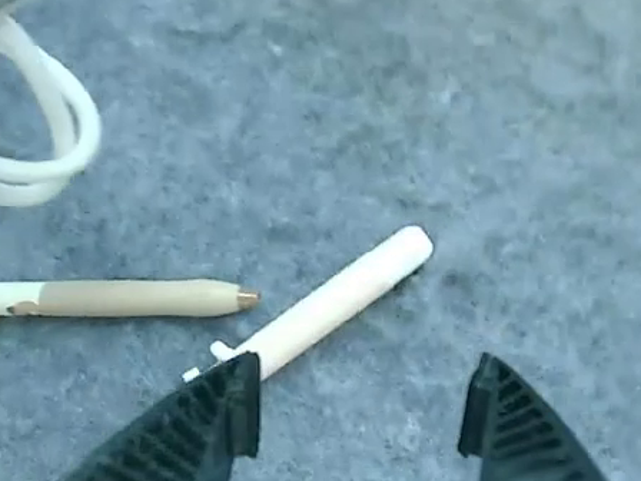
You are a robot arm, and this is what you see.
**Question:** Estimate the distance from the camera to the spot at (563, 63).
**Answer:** 7.1 inches.

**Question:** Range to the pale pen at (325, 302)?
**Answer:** 7.0 inches.

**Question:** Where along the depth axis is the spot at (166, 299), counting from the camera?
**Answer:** 7.5 inches.

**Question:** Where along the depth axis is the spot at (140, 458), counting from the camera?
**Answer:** 3.7 inches.

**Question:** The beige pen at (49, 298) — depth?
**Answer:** 7.7 inches.

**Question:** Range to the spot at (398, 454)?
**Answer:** 7.1 inches.

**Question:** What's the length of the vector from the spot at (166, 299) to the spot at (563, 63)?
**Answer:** 5.1 inches.

